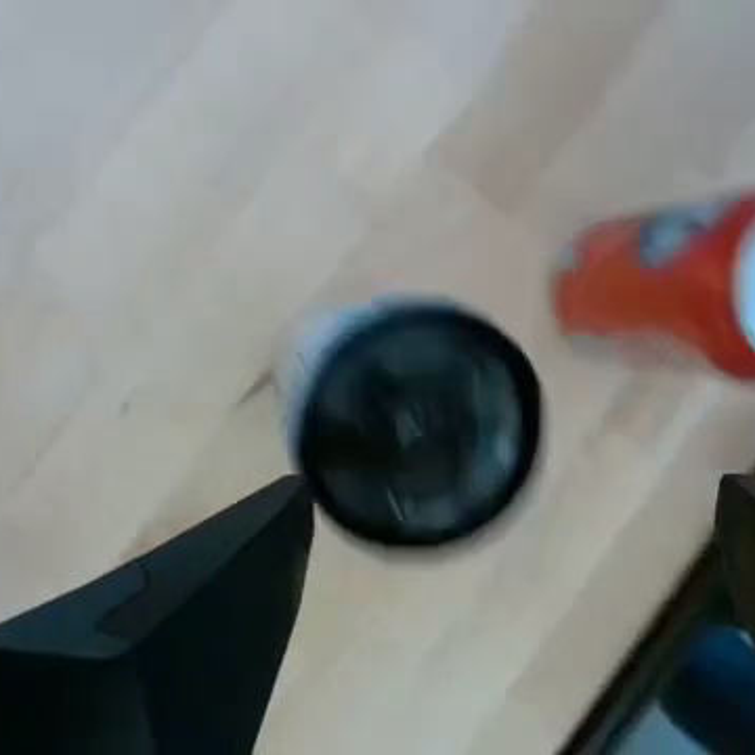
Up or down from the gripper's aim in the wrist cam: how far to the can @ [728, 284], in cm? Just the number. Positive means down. -1.4
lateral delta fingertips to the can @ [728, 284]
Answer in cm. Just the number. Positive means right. 7.5
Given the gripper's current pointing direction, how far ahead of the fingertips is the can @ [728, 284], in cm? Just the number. 10.4
